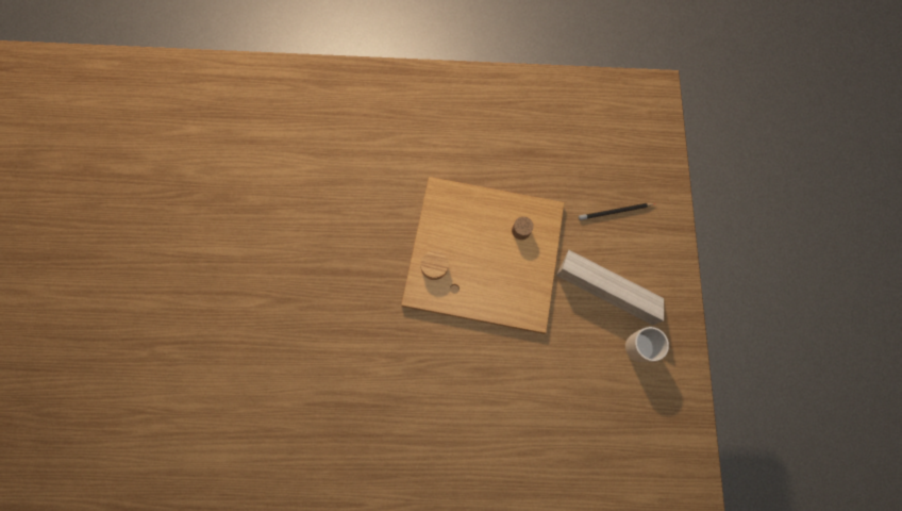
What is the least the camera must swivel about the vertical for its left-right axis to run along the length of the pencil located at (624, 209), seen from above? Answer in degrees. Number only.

12

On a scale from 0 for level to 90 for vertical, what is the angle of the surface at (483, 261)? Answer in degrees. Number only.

0

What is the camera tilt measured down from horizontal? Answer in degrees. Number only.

74

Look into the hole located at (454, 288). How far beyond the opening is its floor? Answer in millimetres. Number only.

10

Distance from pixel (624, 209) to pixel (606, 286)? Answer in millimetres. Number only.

135

